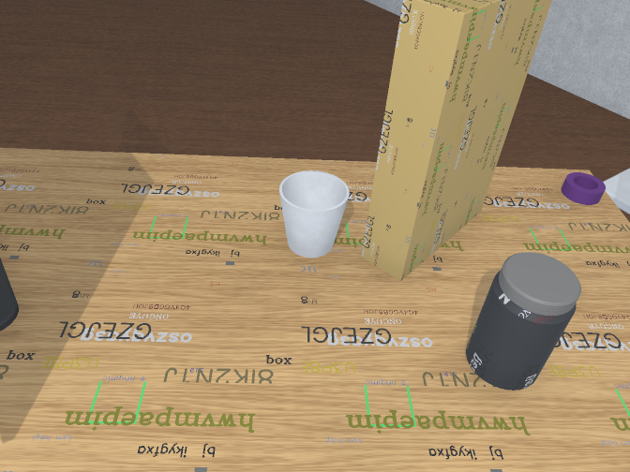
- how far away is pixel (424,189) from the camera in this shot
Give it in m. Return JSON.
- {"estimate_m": 0.495}
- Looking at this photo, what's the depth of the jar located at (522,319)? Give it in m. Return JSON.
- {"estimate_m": 0.413}
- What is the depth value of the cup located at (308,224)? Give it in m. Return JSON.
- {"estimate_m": 0.550}
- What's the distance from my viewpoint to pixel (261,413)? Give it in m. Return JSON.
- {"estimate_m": 0.441}
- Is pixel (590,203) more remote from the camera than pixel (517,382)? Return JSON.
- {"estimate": true}
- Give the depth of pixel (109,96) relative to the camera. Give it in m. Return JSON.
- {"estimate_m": 2.659}
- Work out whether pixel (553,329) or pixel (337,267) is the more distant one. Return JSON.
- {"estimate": "pixel (337,267)"}
